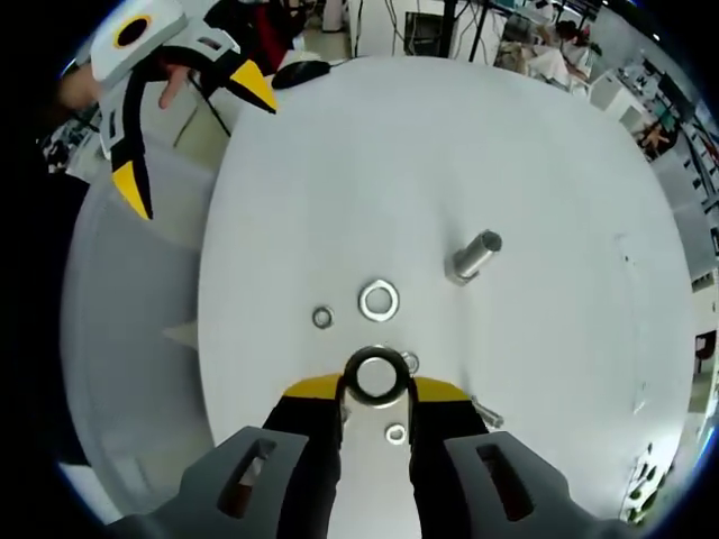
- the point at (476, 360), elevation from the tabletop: 0.000 meters
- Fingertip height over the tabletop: 0.060 meters
